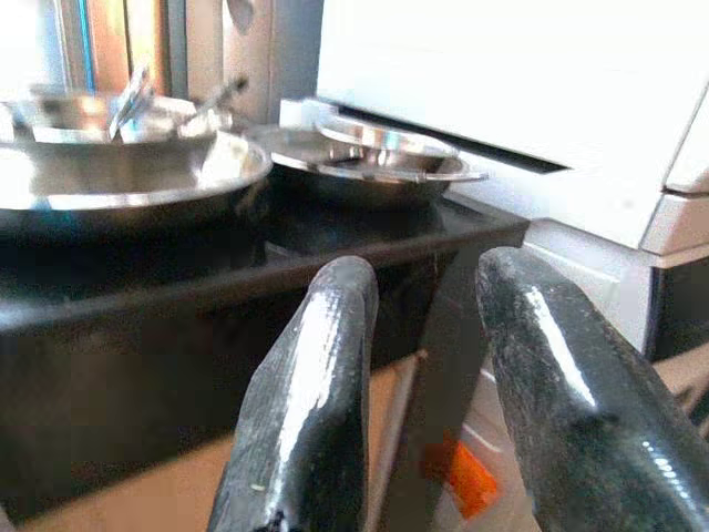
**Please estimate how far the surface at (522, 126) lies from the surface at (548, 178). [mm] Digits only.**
60

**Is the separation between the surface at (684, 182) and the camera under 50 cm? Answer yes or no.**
Yes

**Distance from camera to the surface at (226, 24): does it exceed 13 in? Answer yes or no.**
Yes

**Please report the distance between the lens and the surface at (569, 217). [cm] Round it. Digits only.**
40

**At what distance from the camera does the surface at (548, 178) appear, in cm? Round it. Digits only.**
41

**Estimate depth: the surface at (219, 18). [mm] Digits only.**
572

